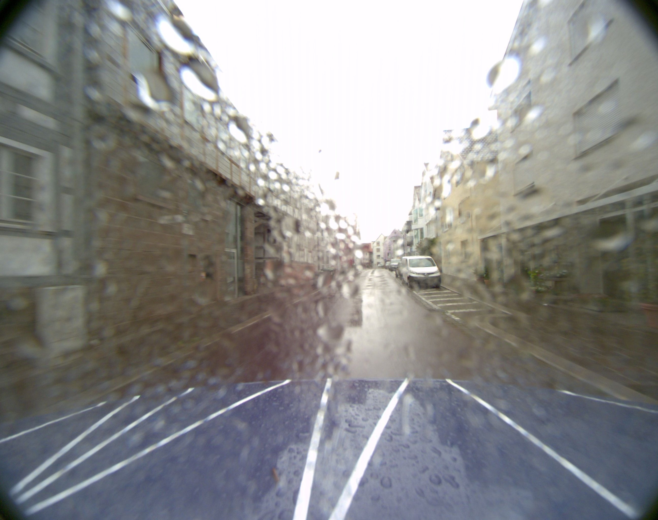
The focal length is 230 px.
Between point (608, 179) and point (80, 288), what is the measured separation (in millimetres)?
11860

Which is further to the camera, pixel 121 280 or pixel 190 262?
pixel 190 262

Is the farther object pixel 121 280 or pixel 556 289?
pixel 556 289

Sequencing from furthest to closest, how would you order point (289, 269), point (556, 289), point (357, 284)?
point (357, 284)
point (289, 269)
point (556, 289)

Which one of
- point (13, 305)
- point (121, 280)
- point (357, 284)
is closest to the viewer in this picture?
point (13, 305)

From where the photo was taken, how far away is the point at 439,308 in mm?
8430

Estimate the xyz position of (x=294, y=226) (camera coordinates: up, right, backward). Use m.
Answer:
(2.63, -2.56, -16.63)

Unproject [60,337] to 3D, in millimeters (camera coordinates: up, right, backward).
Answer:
(-1163, -4203, -3604)

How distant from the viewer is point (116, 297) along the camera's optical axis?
16.1 ft

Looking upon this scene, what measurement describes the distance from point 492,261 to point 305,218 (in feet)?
41.4

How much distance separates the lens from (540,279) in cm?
754

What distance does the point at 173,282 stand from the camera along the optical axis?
21.0 ft

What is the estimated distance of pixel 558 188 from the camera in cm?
740

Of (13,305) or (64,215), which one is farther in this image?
(64,215)

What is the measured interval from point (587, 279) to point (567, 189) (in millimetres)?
2743

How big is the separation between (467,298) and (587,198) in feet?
15.6

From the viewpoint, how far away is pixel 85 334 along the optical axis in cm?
422

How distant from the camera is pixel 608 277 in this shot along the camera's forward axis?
6.81m

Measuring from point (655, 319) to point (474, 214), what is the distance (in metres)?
11.4

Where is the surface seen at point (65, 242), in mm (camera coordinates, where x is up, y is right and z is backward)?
(335, -4433, -3867)

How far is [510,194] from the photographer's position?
10396mm

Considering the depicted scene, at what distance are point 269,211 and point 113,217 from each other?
8.04m

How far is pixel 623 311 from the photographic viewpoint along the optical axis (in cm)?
567
